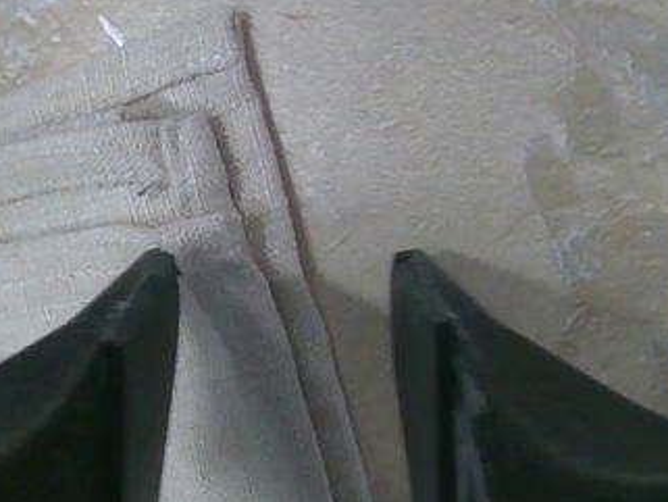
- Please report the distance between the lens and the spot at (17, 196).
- 17.3 cm.
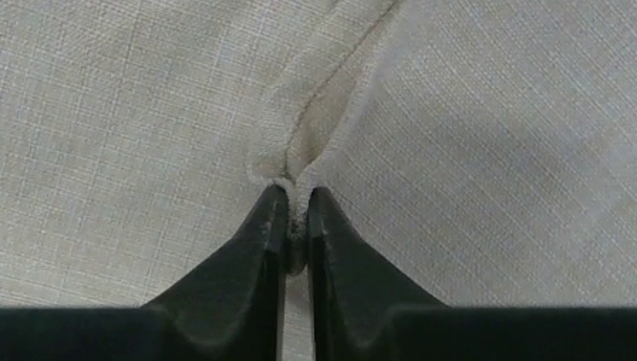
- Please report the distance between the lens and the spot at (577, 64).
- 15.3 cm.
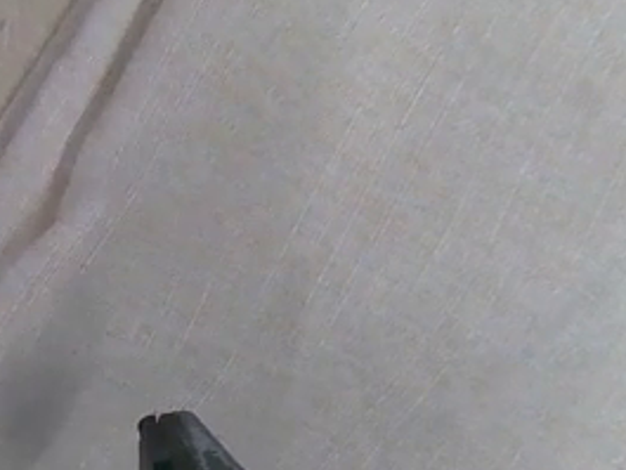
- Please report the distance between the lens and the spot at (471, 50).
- 21.6 cm.
